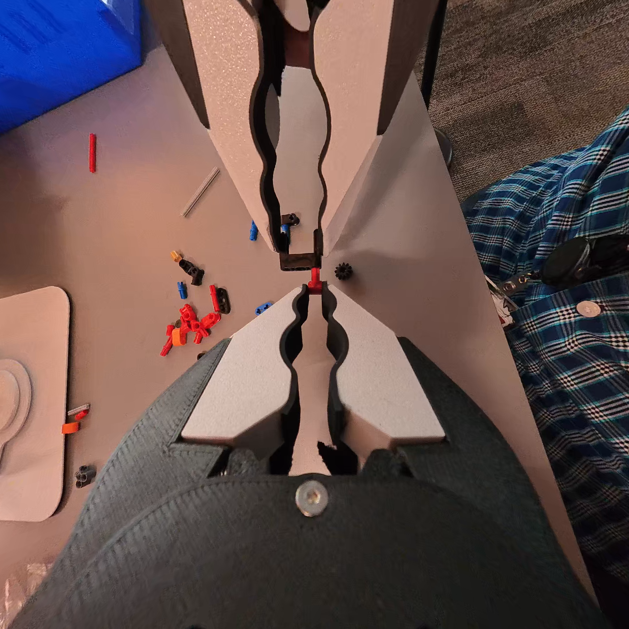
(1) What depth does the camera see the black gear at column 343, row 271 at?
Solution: about 8 in
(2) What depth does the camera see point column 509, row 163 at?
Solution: about 34 in
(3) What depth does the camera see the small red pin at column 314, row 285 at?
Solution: about 6 in
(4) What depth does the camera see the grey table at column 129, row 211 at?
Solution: about 11 in
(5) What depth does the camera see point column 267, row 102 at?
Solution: about 5 in
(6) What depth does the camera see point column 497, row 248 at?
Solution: about 11 in
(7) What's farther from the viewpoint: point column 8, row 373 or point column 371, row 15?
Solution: point column 8, row 373
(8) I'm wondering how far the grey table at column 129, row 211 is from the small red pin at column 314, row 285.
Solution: about 10 in
